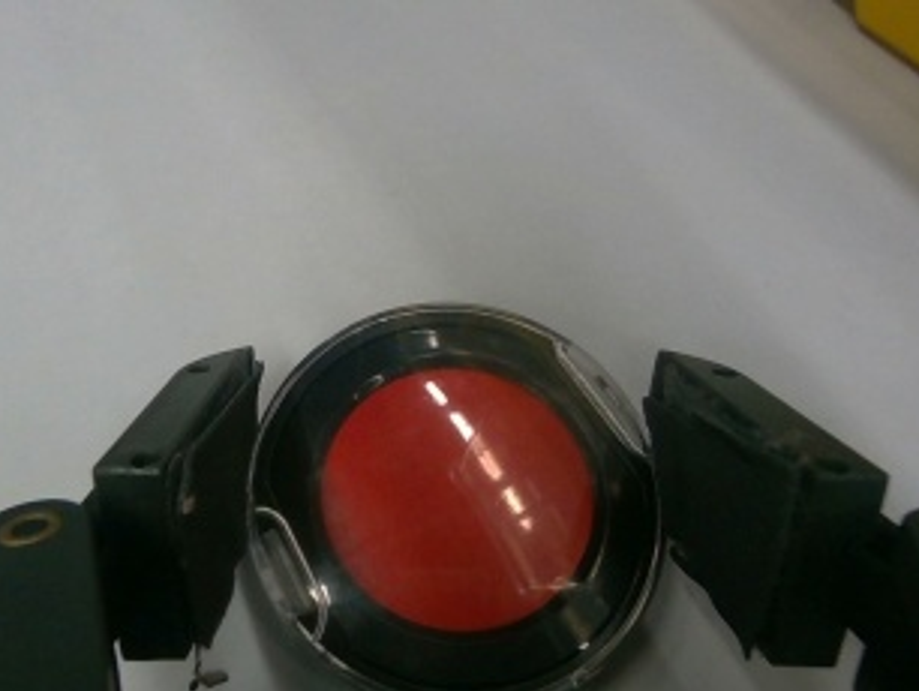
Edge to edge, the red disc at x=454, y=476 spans 0.03 metres.
